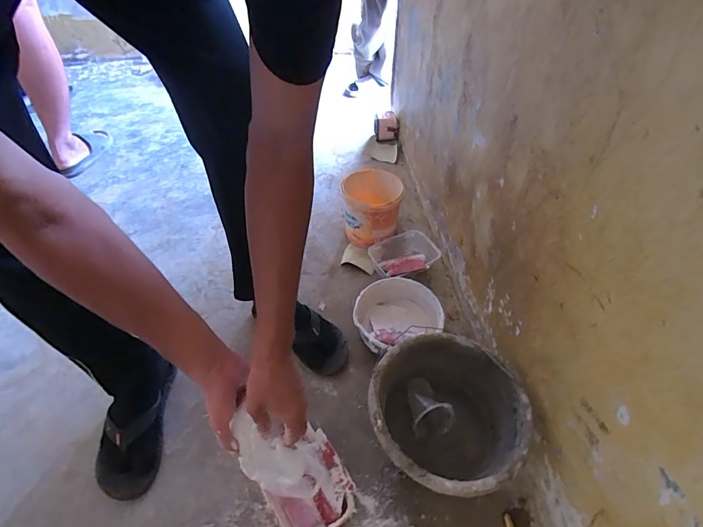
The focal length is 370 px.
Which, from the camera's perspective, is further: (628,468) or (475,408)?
(475,408)

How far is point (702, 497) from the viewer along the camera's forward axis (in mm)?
349

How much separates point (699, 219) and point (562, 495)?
1.510 ft

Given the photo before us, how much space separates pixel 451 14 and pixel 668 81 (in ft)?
1.98

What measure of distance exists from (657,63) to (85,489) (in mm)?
999

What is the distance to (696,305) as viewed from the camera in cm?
33.2

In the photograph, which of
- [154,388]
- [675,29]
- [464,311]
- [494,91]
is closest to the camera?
[675,29]

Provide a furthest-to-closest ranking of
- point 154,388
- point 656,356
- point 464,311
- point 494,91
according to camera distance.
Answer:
point 464,311, point 154,388, point 494,91, point 656,356

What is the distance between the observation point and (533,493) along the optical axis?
63.5 centimetres

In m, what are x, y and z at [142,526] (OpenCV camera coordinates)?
(-0.350, 0.439, 0.618)

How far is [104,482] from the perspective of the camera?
64.5cm

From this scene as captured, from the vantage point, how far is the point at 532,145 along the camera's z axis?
22.07 inches

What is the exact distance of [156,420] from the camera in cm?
72.0

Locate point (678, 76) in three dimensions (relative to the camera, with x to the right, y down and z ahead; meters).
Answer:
(0.292, -0.167, 0.330)

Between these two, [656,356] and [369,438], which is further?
[369,438]

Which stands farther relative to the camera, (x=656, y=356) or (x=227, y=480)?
(x=227, y=480)

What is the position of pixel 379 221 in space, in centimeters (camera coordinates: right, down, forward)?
(7.4, -11.1, 97.0)

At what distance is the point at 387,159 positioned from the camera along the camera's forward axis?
1.37 metres

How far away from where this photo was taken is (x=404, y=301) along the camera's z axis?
89.4 cm

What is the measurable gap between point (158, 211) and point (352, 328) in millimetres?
751

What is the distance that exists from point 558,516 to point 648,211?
0.49m

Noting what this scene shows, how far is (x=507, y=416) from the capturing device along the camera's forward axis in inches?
24.24

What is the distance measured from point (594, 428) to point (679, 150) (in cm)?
35.2
